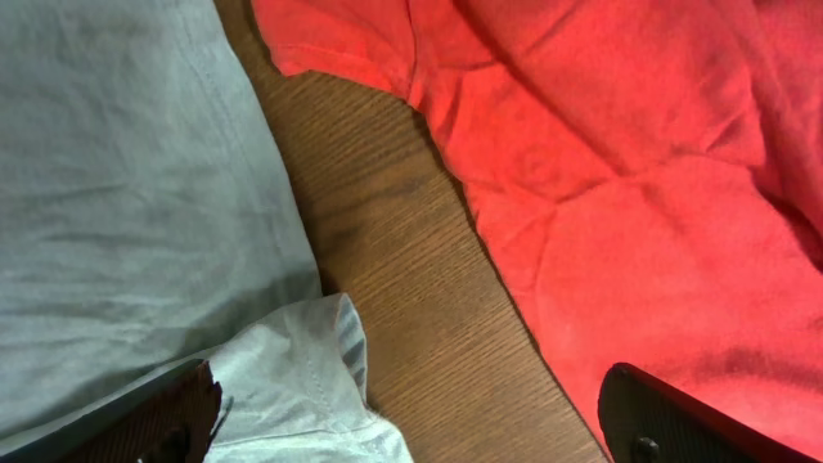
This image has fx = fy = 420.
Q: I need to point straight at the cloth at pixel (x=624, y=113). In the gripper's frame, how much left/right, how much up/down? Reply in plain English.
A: It's 89 mm right and 44 mm up.
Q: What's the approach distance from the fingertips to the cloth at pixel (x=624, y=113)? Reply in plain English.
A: 105 mm ahead.
